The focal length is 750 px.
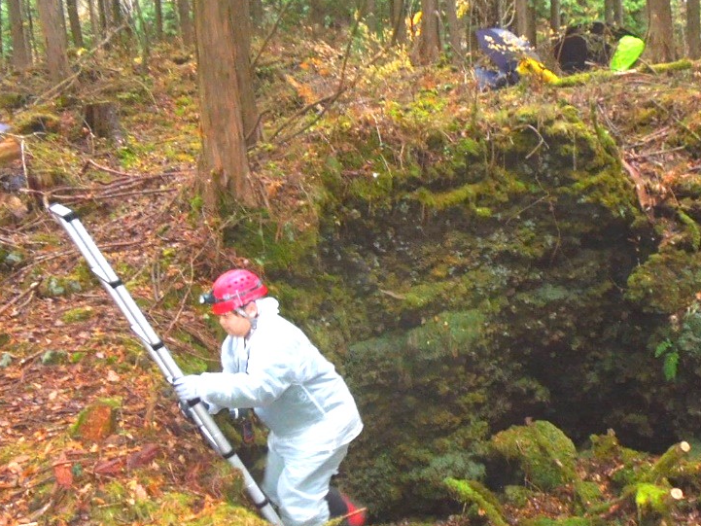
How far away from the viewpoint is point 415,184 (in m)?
8.21

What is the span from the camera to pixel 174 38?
19.1m

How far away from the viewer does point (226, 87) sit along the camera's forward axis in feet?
21.3

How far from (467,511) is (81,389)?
12.5ft

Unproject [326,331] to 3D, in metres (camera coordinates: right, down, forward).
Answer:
(-0.21, 0.64, 7.14)

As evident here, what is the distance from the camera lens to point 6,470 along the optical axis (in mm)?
4457

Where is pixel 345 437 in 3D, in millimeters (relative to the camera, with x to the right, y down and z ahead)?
(-21, 1123, 4852)

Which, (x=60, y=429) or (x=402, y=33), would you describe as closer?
(x=60, y=429)

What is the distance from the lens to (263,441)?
5.48m

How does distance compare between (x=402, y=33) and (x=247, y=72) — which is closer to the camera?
(x=247, y=72)

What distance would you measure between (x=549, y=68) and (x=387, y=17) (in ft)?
35.3

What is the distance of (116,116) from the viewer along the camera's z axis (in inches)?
418

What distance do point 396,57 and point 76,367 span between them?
6.66 m

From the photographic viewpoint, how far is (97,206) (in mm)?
7891

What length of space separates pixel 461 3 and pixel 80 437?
17878 millimetres

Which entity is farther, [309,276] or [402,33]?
[402,33]

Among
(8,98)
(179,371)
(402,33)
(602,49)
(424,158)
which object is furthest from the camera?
(402,33)

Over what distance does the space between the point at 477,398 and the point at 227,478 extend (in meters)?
4.11

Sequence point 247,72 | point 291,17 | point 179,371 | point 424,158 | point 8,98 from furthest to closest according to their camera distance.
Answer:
point 291,17
point 8,98
point 424,158
point 247,72
point 179,371

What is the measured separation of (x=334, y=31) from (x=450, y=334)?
12973 millimetres

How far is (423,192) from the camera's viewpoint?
819 cm

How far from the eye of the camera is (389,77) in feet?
32.0

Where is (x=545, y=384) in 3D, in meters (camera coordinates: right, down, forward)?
(2.39, 1.49, 8.93)
